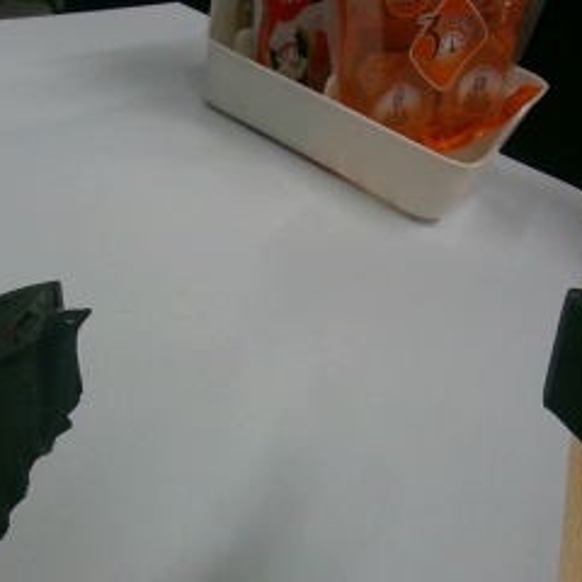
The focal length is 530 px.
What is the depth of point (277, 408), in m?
0.211
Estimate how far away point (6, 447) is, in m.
0.072
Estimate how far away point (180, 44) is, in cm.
51.3
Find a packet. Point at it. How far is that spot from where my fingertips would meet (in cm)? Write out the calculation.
Where the fingertips would meet: at (307, 321), depth ≈ 11.2 cm
Packet: at (420, 52), depth ≈ 32.7 cm
Ahead = object depth - fingertip depth = 32.7 - 11.2 = 21.5 cm
Right of the fingertips ≈ 9.2 cm
Down from the fingertips ≈ -15.6 cm
Straight-line distance = √(ahead² + right² + down²) = √(21.5² + 9.2² + (-15.6)²) = 28.1 cm
